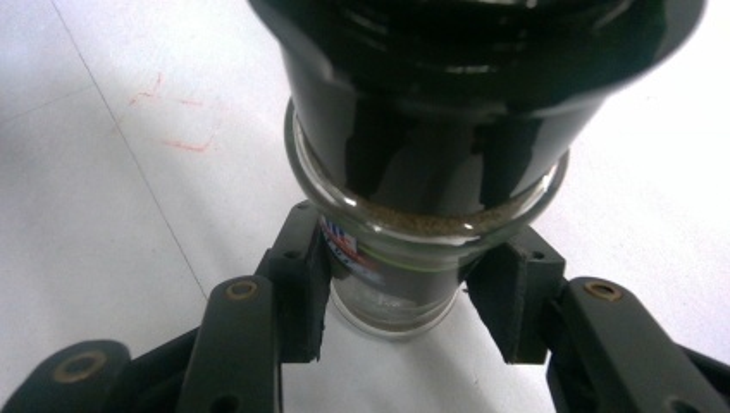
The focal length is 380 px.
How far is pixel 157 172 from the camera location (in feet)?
0.47

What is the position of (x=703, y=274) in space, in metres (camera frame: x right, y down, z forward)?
(0.114, 0.023, 0.125)

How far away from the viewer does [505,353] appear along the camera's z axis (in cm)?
7.6

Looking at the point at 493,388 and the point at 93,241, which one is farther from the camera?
the point at 93,241

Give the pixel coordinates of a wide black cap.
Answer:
(448, 95)

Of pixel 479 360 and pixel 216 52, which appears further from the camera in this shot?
pixel 216 52

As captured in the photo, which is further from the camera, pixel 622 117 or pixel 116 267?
pixel 622 117

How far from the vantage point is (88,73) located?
170mm

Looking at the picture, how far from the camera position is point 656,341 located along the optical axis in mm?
53

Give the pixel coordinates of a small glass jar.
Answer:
(379, 258)

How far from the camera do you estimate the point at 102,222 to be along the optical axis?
0.440ft

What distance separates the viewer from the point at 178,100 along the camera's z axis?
16.2 cm

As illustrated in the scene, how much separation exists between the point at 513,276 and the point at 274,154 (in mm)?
106

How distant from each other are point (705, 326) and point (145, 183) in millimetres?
197

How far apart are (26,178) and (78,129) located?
26 mm

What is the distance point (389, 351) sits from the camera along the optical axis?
11.4cm

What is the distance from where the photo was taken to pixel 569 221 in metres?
0.13

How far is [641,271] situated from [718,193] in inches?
1.95

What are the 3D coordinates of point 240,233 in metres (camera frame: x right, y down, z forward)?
(-0.044, 0.010, 0.132)
